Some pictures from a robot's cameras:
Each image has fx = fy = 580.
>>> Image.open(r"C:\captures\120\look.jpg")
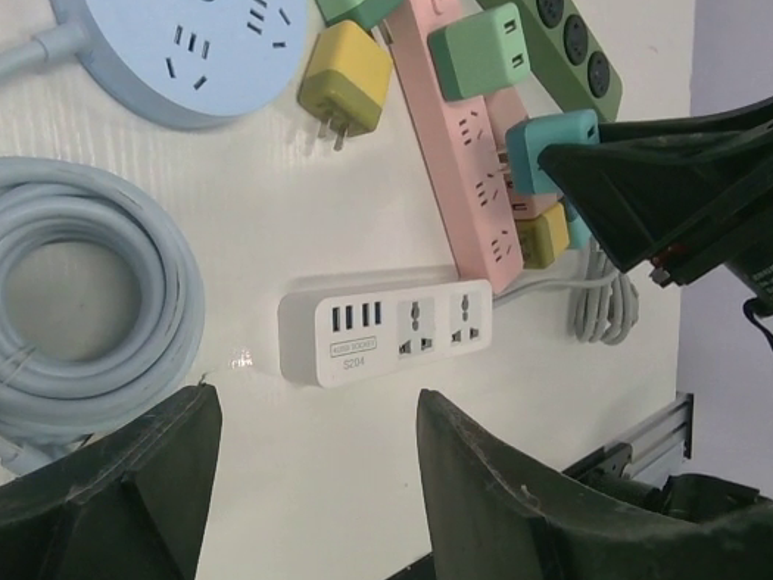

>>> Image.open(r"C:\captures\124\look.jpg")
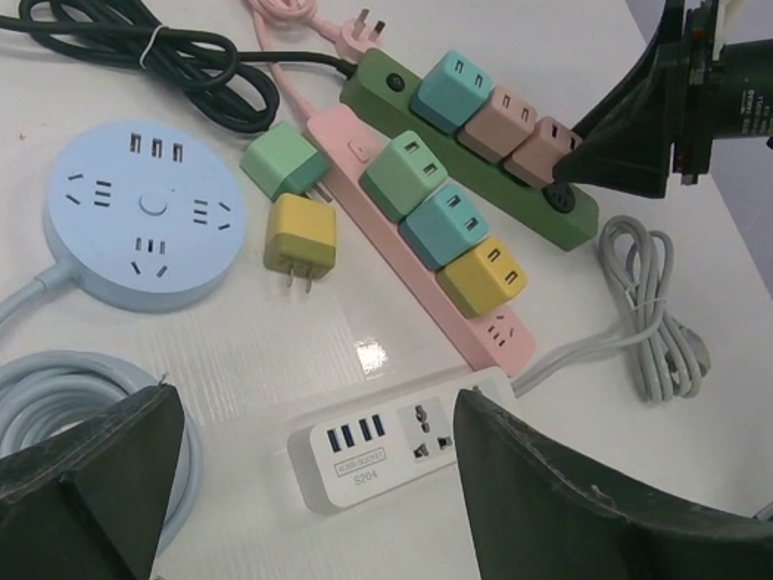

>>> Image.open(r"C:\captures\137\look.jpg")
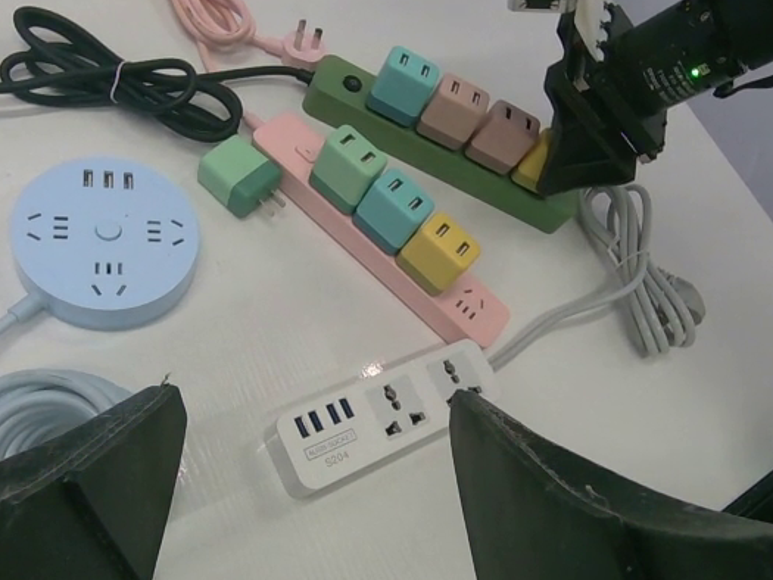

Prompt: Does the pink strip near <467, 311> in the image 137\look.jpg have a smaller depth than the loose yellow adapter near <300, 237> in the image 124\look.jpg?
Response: No

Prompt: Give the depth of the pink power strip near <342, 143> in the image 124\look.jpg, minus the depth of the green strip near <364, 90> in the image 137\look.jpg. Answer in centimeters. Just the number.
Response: -6.5

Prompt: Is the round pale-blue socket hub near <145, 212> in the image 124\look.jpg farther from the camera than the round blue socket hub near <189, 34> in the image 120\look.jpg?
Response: Yes

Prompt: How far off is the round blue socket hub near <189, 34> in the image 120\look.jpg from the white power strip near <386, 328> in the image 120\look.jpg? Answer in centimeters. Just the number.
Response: 17.6

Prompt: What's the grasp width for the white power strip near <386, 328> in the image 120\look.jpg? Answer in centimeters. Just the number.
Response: 4.6

